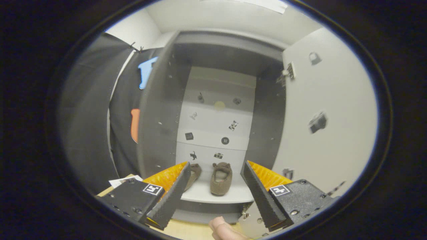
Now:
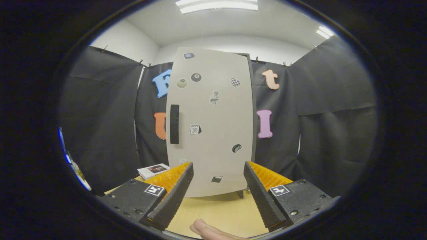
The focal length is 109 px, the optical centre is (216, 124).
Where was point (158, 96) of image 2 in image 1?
[141, 87]
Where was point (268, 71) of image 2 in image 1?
hidden
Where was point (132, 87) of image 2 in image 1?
[114, 73]
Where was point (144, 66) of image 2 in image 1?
[134, 50]
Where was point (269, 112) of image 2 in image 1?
hidden
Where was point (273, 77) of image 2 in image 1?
hidden
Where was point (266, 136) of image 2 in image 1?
hidden
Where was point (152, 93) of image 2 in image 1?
[134, 83]
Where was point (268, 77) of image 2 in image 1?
hidden
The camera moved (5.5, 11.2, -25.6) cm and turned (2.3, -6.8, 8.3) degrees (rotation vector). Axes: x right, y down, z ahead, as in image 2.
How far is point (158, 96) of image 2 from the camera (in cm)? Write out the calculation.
Same point in image 1: (141, 87)
Lens distortion: too large to triangulate
Estimated depth ≈ 96.9 cm
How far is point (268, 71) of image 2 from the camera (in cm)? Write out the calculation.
Same point in image 1: hidden, so can't triangulate
Estimated depth ≈ 92.9 cm
